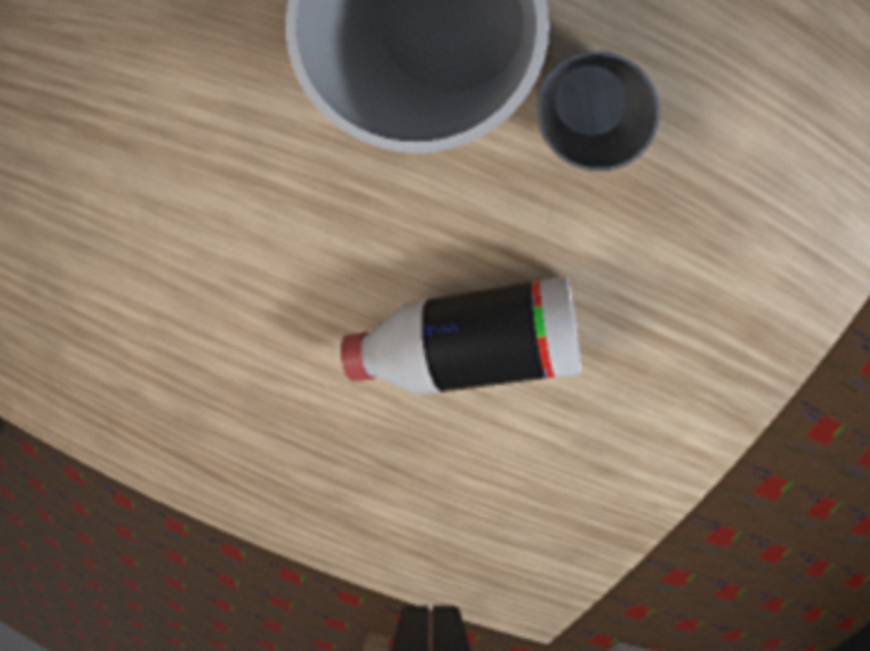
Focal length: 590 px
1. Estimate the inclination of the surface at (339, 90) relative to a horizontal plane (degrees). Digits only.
89
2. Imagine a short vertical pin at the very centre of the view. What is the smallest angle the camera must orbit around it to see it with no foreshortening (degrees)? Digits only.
58
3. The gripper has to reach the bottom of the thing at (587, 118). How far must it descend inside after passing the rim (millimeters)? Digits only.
39
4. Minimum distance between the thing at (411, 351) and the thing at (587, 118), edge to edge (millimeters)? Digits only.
67
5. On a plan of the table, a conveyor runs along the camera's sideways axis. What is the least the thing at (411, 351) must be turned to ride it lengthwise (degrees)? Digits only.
15
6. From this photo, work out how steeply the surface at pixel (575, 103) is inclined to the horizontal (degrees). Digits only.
0
